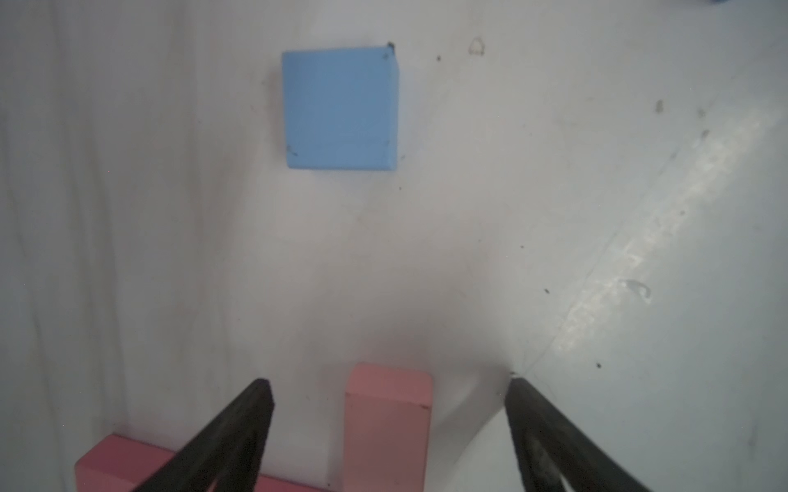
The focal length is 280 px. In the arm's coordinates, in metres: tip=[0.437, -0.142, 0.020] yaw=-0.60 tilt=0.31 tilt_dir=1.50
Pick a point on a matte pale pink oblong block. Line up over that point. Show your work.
Matte pale pink oblong block: at (385, 425)
Going straight down, the gripper lands at: (390, 396)
Error right in the picture ≈ -0.001 m
Error up in the picture ≈ -0.007 m
Picture right, in the arm's axes = (cos(yaw), sin(yaw)) = (cos(-0.60), sin(-0.60)) = (0.825, -0.565)
Picture up, in the arm's axes = (-sin(yaw), cos(yaw)) = (0.565, 0.825)
Move = error right × picture right + error up × picture up = -0.001 × (0.825, -0.565) + (-0.007) × (0.565, 0.825) = (-0.005, -0.005) m
Target = tip + move = (0.437, -0.142) + (-0.005, -0.005) = (0.432, -0.147) m
Length of the move = √((-0.005)² + (-0.005)²) = 0.007 m
Lined up before the move (within 0.02 m)? 0.007 < 0.02, so yes
